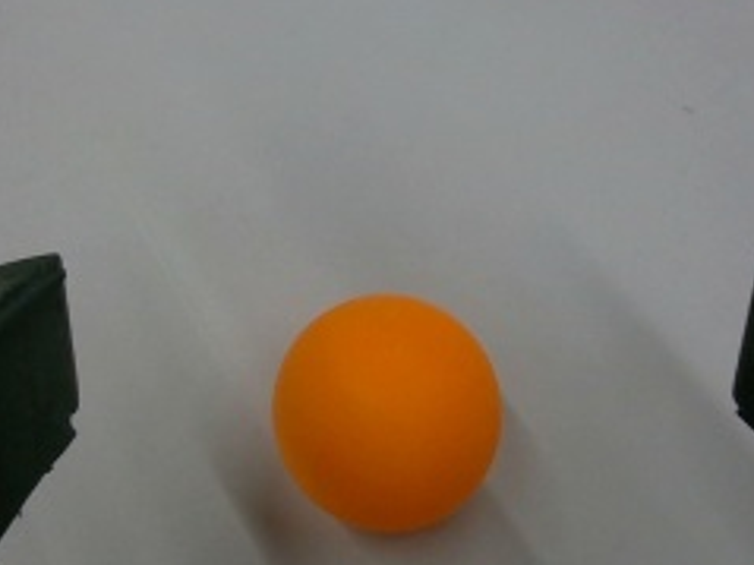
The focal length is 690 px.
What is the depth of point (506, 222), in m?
0.164
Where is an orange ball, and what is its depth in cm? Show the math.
Location: (386, 399)
Endpoints: (306, 331), (468, 494)
Span in the image = √((468 − 306)² + (494 − 331)²) = 230 px
True span ≈ 3.7 cm
Depth = focal length × true span / span in the image = 690 × 3.7 / 230 = 11.1 cm
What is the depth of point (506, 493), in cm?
13.3
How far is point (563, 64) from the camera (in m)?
0.193
